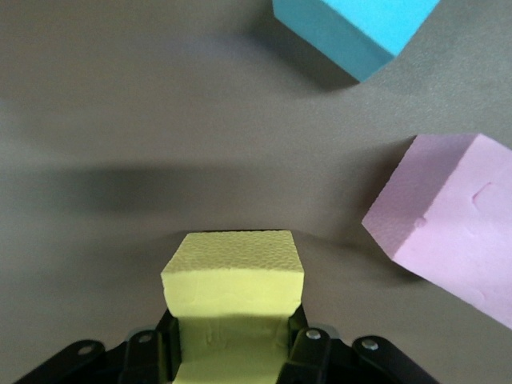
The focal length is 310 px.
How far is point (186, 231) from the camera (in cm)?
19.6
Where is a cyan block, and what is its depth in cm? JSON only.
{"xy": [362, 34], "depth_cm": 11.5}
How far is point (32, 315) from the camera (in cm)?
21.9
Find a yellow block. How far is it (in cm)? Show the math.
Location: (234, 283)
Endpoints: (169, 307), (296, 307)
Apparent span = 296 - 169 = 127 px
Physical span: about 5.2 cm
Distance = focal length * physical span / apparent span = 310 * 5.2 / 127 = 12.7 cm
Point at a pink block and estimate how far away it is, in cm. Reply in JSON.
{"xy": [440, 218], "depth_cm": 12.2}
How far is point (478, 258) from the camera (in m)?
0.123
